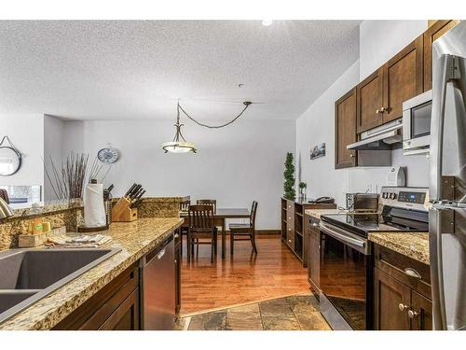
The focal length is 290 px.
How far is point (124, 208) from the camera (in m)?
2.27
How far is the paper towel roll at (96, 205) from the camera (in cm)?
186.9
